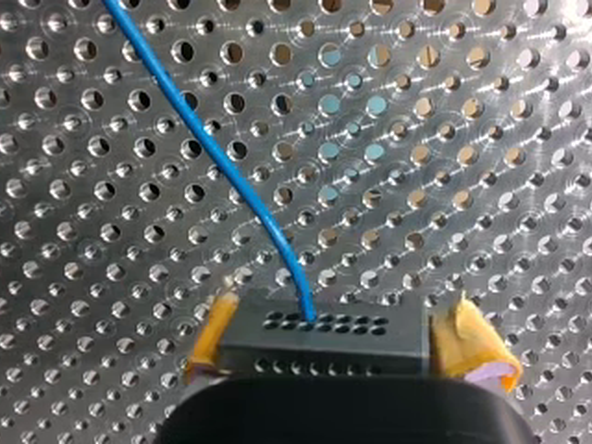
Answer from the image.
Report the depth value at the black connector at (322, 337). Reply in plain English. Measured from the camera, the black connector at (322, 337) is 112 mm away.
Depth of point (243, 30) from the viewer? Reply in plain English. Point (243, 30) appears at a camera distance of 232 mm.
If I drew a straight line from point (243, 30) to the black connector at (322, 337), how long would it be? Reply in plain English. The black connector at (322, 337) lies at a distance from point (243, 30) of about 159 mm.
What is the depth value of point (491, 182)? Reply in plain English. The photo places point (491, 182) at a depth of 243 mm.
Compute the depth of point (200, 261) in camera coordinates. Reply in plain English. Point (200, 261) lies at roughly 268 mm from the camera.
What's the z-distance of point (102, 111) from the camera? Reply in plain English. The camera sees point (102, 111) at a depth of 249 mm.
